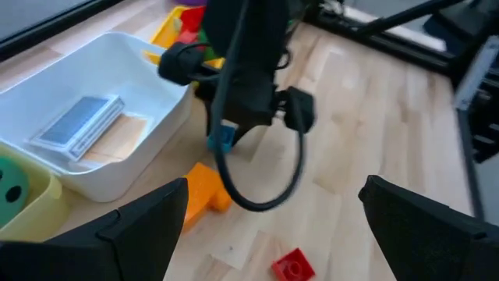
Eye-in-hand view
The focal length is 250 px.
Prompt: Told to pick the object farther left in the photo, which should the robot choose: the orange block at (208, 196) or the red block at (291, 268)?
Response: The orange block

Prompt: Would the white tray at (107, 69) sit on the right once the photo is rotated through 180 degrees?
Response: Yes

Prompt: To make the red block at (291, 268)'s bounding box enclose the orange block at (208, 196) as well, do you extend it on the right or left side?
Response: Left

